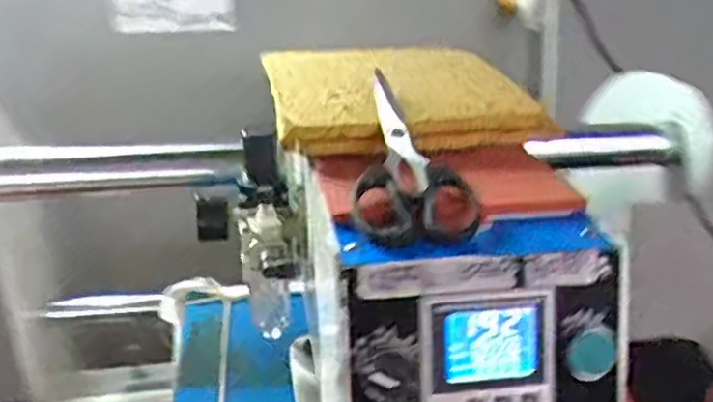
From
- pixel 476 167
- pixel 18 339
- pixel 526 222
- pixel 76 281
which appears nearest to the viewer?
pixel 526 222

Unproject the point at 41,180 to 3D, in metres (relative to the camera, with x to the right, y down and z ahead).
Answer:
(-0.300, -0.020, 0.683)

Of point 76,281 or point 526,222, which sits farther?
point 76,281

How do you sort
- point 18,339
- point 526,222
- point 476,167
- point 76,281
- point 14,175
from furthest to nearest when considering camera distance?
point 76,281, point 18,339, point 14,175, point 476,167, point 526,222

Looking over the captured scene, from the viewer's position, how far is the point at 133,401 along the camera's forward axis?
0.870m

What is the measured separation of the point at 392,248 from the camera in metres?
0.385

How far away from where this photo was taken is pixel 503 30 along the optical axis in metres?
1.010

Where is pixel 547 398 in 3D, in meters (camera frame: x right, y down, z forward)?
(0.103, 0.107, 0.387)

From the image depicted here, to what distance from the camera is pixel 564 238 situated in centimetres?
40.6

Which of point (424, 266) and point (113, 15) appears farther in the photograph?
point (113, 15)

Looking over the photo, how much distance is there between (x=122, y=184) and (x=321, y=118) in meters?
0.294

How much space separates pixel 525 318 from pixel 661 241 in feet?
2.021

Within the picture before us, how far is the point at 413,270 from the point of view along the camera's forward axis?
1.204 ft

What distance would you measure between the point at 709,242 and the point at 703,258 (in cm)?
3.4

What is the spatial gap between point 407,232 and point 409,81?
18.5 cm

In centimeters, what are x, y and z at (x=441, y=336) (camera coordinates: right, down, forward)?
(4.4, 7.1, 37.6)

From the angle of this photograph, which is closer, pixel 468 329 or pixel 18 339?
pixel 468 329

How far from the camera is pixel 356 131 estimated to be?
469mm

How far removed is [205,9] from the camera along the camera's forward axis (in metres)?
0.968

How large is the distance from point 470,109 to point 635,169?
0.371 m

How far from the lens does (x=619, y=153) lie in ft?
2.574

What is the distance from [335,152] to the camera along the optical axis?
0.476 meters

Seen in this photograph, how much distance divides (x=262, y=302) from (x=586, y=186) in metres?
0.451
